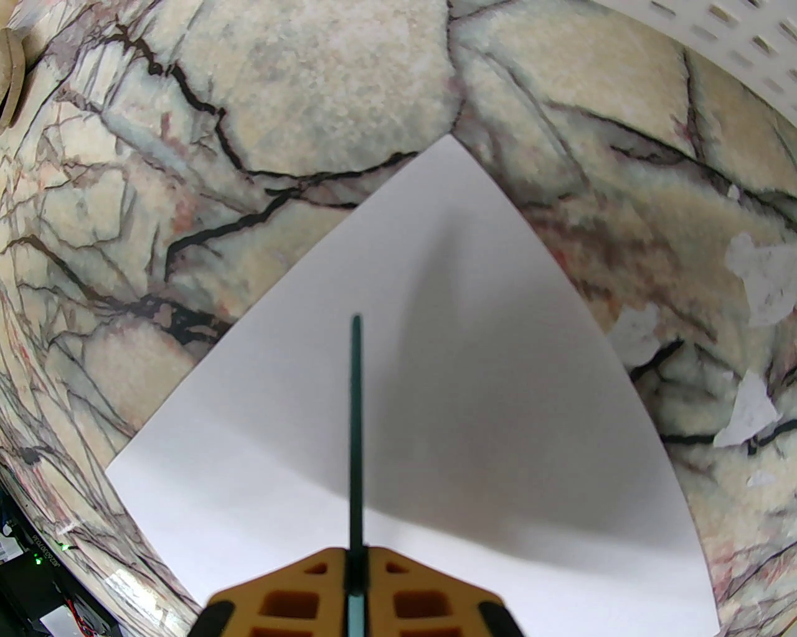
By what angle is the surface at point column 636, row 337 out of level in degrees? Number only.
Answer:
0
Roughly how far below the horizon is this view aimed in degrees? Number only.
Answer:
72
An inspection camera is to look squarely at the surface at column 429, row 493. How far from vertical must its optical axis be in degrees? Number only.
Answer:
1
